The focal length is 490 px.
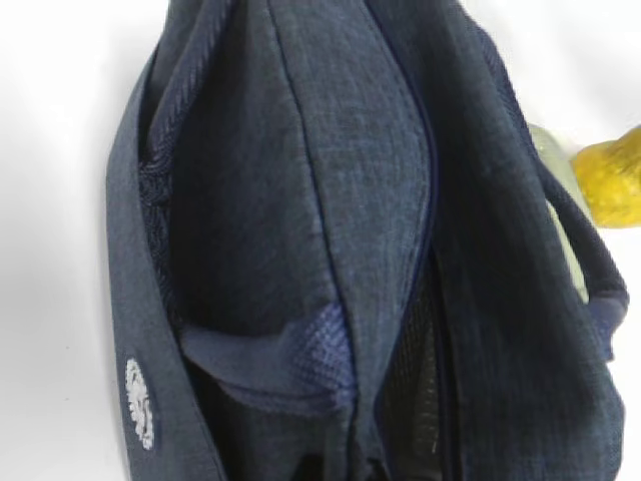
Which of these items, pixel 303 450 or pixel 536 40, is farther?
pixel 536 40

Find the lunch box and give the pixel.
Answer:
[553,161]

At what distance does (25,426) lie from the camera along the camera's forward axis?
27.0cm

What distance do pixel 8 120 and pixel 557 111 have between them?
43.3 cm

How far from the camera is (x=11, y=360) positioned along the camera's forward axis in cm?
27.7

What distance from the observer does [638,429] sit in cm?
37.7

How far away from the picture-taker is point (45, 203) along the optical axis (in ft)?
1.00

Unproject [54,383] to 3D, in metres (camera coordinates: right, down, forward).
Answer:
(-0.149, 0.089, 0.279)

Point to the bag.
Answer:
[331,200]

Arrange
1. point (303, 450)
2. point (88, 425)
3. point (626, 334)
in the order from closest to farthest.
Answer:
1. point (303, 450)
2. point (88, 425)
3. point (626, 334)

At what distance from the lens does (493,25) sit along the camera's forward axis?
450 mm

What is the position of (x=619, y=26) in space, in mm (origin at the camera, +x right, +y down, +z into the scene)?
(306, -202, 508)

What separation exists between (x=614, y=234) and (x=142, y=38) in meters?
0.41

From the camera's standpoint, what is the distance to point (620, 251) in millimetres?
419

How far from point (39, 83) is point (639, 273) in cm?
48.1

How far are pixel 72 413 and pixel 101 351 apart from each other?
0.116ft

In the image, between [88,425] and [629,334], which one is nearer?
[88,425]

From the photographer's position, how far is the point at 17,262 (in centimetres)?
29.2

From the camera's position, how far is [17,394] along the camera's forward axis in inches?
10.75
